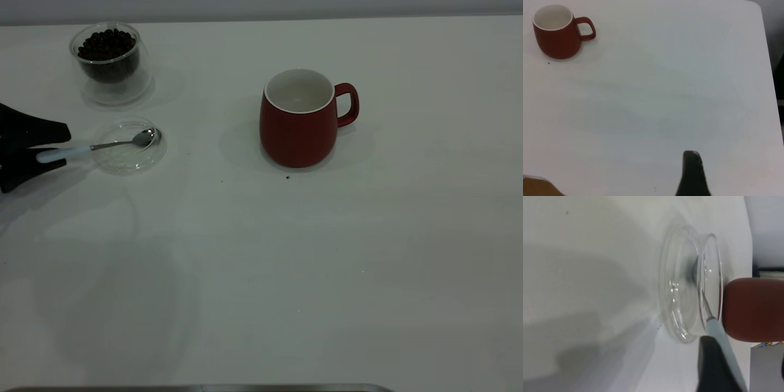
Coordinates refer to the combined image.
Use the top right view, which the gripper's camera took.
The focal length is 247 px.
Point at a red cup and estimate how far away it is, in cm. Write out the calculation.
Position in the image: (558, 39)
Opposite edges: (539, 46), (574, 17)
Span in pixels = sqrt((574 - 539)**2 + (46 - 17)**2) = 45 px
True span ~ 10.1 cm
Depth = focal length * true span / span in pixels = 247 * 10.1 / 45 = 55.4 cm
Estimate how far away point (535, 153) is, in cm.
45.9
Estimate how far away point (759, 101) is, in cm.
55.0
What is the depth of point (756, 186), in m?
0.457
